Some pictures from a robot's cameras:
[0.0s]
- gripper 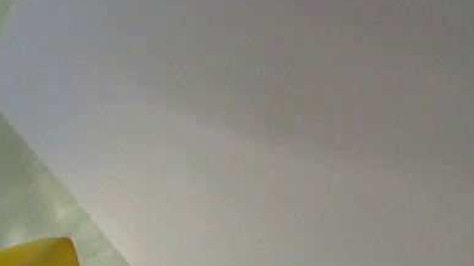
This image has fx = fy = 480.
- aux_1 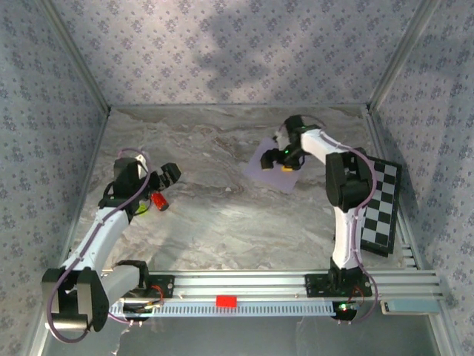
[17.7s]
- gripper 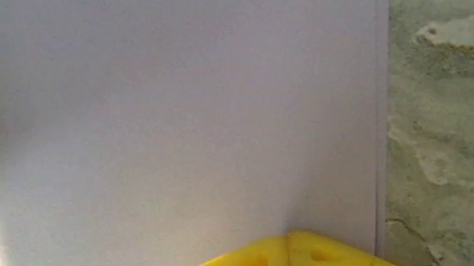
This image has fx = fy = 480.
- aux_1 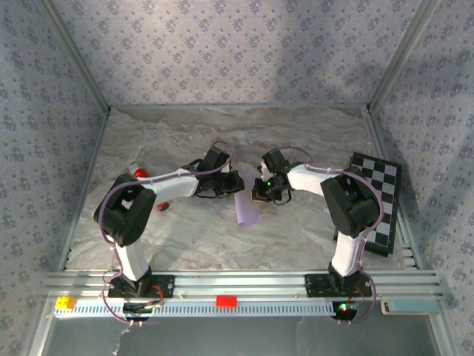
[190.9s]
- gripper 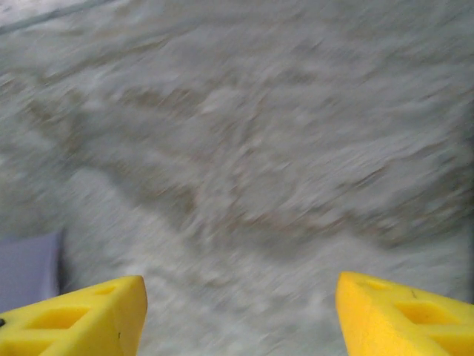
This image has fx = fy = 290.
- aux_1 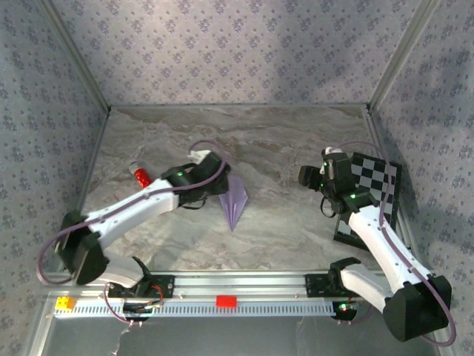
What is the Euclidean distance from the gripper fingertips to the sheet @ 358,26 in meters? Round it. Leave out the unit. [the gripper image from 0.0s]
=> 0.05
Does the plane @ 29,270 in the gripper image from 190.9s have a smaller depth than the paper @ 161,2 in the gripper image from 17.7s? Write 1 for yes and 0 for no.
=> 0
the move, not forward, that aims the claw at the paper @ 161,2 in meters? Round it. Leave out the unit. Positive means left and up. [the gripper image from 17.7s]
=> 0.02, 0.05
